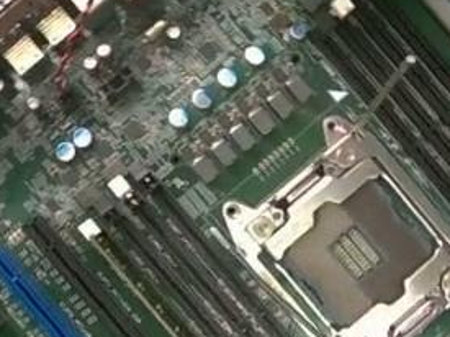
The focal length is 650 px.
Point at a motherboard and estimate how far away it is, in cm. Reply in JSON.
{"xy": [264, 179], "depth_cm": 27.5}
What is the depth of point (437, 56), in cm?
27.2
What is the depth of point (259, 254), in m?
0.273
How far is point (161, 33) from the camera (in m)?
0.275
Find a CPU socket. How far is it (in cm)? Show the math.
Position in the image: (352, 244)
Endpoints: (293, 178), (423, 328)
Size in pixels = √((423 − 293)² + (328 − 178)²) = 198 px
Actual size ≈ 8.4 cm
Distance from the camera = focal length × actual size ÷ size in pixels = 650 × 8.4 ÷ 198 = 27.6 cm
